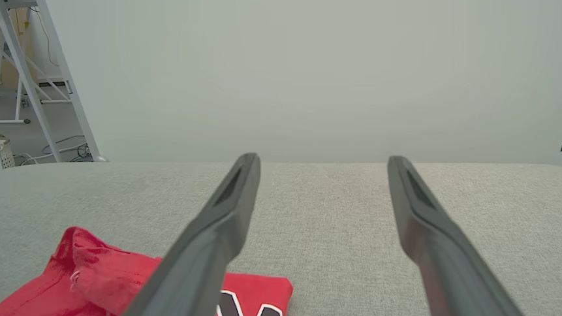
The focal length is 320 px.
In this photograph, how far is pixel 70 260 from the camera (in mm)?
302

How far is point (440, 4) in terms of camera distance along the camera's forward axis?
553mm

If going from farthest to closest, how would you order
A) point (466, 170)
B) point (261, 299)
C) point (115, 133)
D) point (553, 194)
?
point (115, 133) > point (466, 170) > point (553, 194) > point (261, 299)

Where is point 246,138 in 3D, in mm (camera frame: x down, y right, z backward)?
(-48, -84, -791)

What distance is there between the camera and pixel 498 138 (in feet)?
2.116

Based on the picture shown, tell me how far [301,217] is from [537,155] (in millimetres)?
603

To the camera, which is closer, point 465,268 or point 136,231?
point 465,268

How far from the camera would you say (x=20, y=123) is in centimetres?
231.5

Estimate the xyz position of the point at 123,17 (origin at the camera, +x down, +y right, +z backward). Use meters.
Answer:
(-0.312, -0.352, -0.721)

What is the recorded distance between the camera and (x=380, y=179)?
450 mm

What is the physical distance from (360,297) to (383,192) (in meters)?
0.166

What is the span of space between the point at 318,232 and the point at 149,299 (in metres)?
0.299

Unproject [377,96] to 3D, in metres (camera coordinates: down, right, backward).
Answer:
(-0.131, 0.206, -0.664)

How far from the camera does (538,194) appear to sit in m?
0.376

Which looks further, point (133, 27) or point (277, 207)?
point (133, 27)

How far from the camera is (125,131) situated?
0.876 m

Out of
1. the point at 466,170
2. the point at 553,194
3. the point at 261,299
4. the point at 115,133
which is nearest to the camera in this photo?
the point at 261,299

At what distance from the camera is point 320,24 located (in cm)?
62.3

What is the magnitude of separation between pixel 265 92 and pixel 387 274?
51.6cm

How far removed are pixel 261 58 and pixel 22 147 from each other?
1.805 m

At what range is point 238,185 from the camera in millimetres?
97

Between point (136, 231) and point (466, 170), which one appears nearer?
point (136, 231)

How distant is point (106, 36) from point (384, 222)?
0.744 metres
